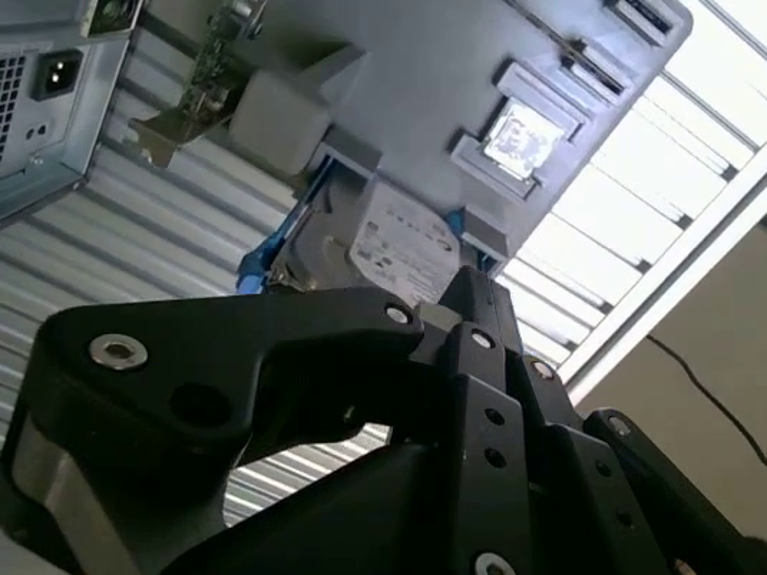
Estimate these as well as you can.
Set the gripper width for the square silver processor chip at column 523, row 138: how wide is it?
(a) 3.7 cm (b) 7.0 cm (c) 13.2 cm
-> (a) 3.7 cm
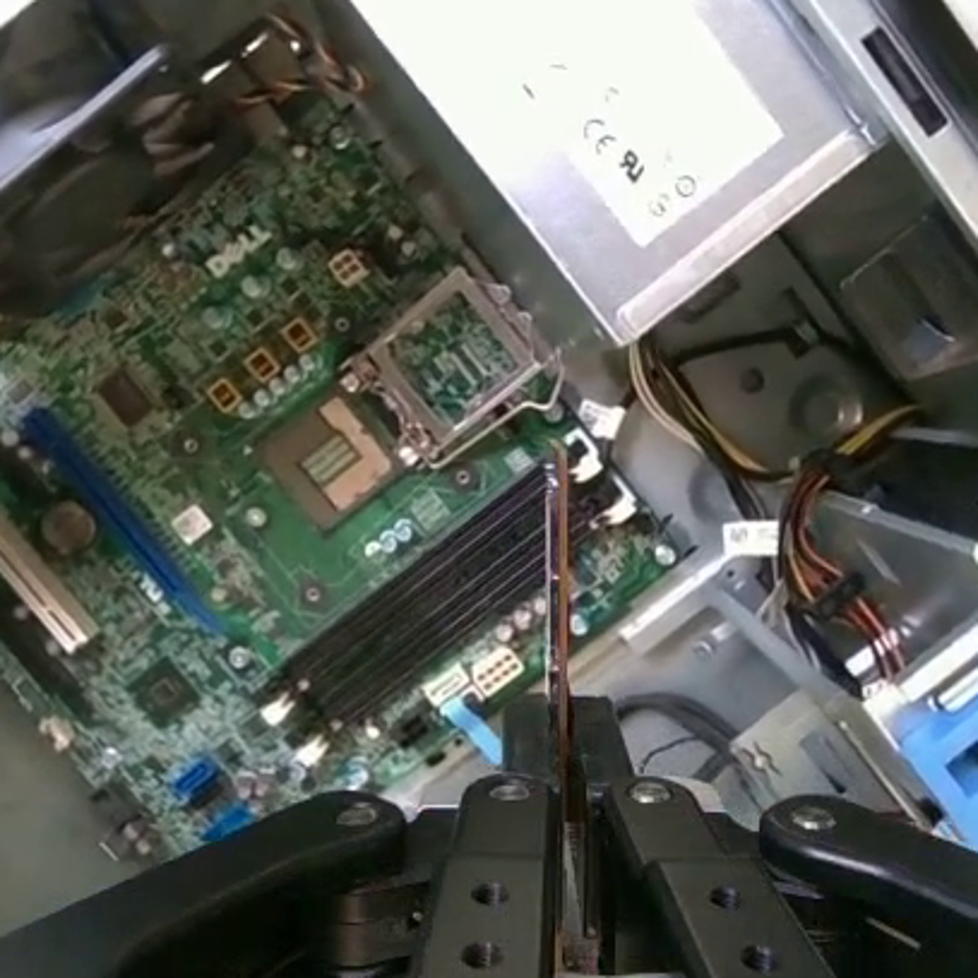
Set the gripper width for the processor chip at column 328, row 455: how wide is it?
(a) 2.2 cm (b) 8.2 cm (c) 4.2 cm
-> (c) 4.2 cm
